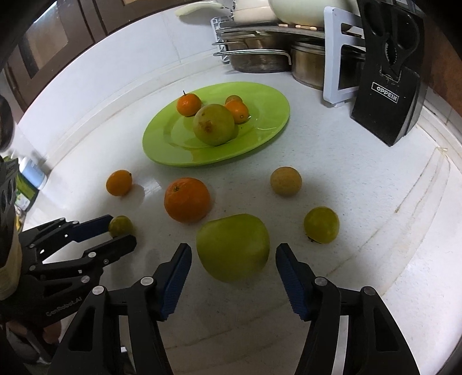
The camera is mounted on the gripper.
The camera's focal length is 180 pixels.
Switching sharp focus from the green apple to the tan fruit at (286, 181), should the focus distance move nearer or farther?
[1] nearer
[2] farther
2

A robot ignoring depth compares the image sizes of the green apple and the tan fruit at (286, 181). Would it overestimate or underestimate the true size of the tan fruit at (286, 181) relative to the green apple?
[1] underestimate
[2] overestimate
1

